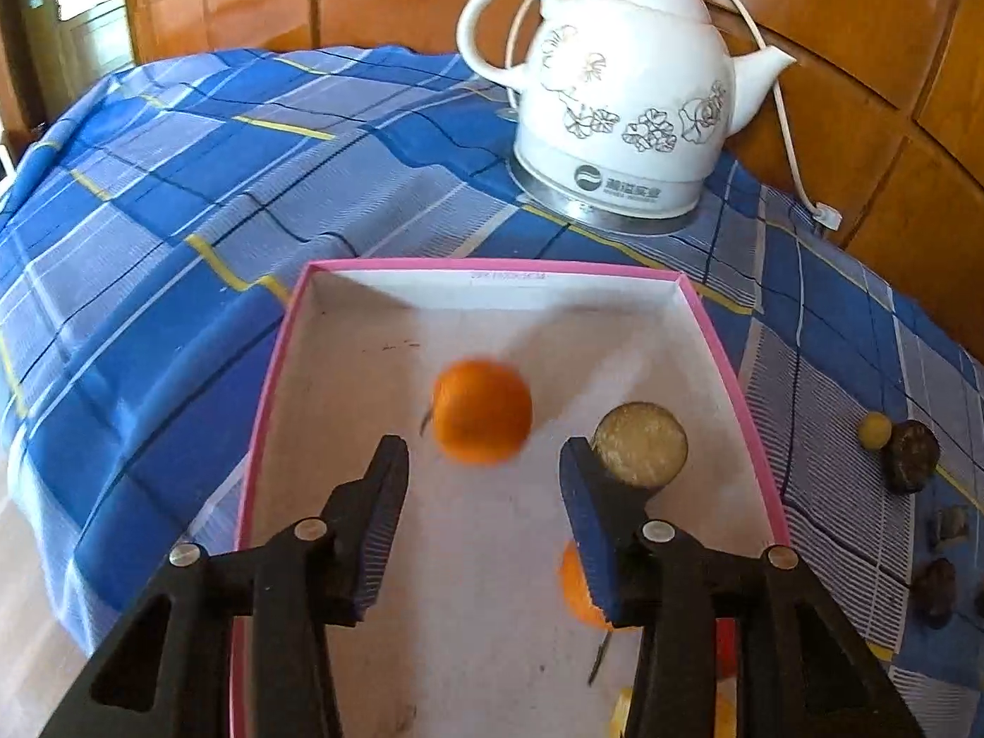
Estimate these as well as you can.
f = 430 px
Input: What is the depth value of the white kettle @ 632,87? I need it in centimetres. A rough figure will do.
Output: 20 centimetres
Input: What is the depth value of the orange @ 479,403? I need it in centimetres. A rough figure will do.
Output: 14 centimetres
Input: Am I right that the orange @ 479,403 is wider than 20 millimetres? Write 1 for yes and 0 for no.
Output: 1
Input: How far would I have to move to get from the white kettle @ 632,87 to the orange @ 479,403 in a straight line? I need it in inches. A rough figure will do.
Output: 8 inches
